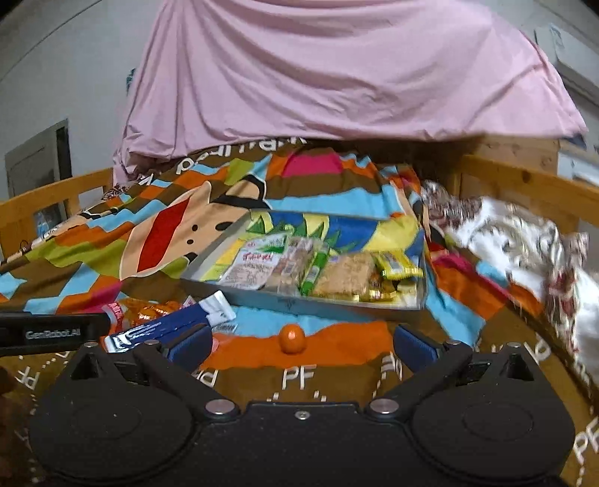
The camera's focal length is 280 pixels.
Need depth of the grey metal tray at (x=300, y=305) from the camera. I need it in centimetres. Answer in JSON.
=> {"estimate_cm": 35}
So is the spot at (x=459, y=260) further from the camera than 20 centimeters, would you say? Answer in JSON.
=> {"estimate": true}
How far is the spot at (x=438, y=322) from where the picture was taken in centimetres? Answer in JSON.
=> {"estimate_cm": 31}
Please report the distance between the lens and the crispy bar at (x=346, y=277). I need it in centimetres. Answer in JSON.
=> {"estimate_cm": 38}
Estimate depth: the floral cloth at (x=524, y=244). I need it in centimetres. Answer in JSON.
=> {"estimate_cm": 33}
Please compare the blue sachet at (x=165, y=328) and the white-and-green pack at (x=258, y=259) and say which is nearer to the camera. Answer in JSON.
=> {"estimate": "blue sachet"}
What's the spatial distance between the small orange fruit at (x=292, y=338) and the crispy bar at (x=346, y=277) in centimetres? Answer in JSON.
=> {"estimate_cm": 13}
